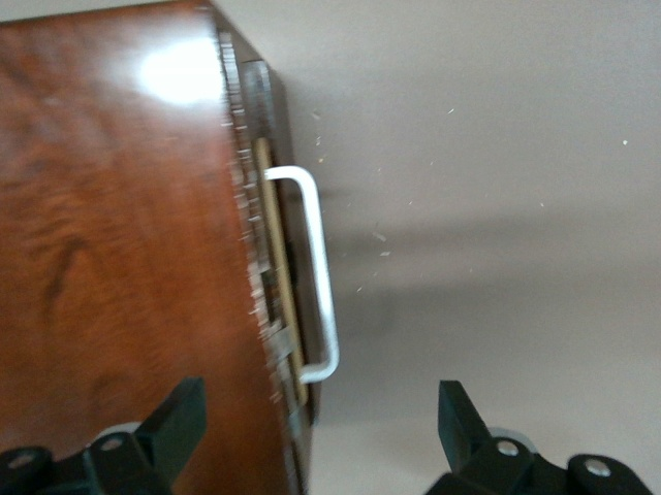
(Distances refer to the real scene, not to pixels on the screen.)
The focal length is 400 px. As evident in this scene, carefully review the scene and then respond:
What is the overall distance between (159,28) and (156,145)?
5.8 cm

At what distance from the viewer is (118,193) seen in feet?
0.730

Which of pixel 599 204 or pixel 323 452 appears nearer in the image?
pixel 599 204

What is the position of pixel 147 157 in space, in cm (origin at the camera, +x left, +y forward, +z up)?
(10.2, 21.8, 5.2)

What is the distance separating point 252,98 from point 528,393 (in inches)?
18.43

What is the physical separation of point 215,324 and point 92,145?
0.121m

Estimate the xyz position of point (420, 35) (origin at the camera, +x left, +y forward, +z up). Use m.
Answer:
(-0.085, 0.390, 0.212)

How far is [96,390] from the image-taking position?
0.256 m

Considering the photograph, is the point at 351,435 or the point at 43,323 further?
the point at 351,435

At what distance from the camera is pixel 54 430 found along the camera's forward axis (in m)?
0.264

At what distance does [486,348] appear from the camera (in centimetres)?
47.8

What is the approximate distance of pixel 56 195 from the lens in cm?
22.3

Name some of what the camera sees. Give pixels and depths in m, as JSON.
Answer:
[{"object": "handle", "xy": [321, 279], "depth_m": 0.292}]

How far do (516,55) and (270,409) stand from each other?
15.62 inches

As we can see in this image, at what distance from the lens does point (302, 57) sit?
0.394 meters

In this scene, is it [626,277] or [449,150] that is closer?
[449,150]

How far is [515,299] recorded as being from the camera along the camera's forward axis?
0.462 meters

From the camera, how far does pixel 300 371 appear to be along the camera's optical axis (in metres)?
0.301
